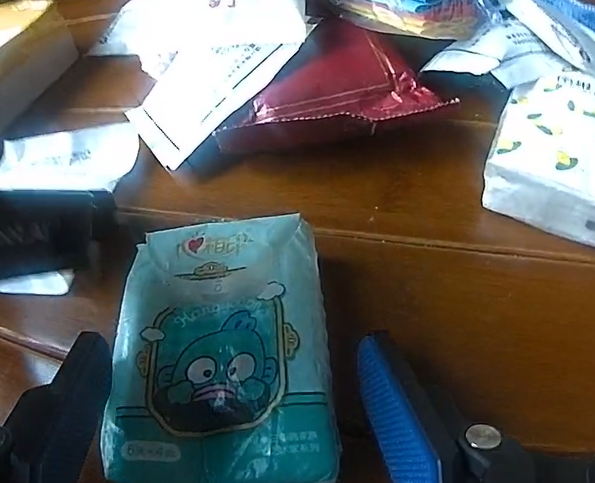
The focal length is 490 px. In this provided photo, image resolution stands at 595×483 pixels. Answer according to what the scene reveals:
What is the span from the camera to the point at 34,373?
13.9 centimetres

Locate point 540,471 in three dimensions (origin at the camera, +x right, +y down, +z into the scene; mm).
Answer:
(45, 42, 74)

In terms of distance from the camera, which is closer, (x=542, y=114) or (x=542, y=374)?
(x=542, y=374)

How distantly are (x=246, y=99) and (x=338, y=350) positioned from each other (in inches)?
4.02

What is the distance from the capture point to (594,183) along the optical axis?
0.427 ft

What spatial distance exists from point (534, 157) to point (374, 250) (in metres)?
0.060

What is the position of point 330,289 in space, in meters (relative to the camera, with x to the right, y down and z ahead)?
(0.010, 0.015, 0.149)

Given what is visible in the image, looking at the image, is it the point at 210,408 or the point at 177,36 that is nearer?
the point at 210,408

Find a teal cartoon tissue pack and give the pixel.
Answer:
[222, 368]

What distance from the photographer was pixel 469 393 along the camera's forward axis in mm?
122

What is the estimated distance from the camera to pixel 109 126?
209mm

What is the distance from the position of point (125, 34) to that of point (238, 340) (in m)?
0.239

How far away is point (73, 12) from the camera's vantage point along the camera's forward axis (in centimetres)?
35.4

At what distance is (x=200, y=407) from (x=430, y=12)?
0.498 ft

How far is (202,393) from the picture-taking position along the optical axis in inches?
4.28

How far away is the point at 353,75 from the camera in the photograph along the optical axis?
7.14 inches

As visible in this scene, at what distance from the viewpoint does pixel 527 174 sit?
13.8cm

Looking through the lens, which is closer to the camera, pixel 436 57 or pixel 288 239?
pixel 288 239
